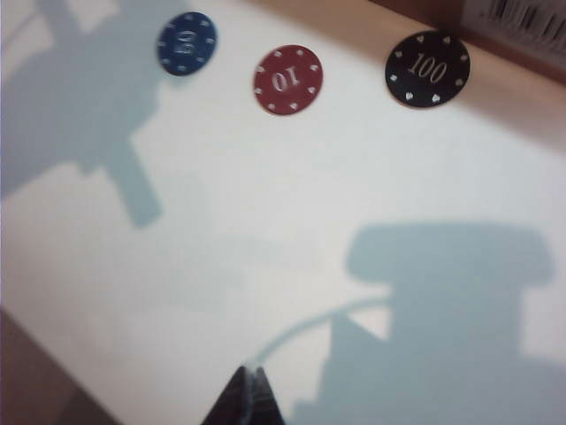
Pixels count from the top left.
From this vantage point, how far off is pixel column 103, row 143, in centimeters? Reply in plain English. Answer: That's 24.3 centimetres.
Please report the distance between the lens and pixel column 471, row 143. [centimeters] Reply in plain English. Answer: It's about 18.3 centimetres away.
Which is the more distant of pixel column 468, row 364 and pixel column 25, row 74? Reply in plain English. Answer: Looks like pixel column 25, row 74.
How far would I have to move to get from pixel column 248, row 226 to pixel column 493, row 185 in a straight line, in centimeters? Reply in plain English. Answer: roughly 11.6 centimetres
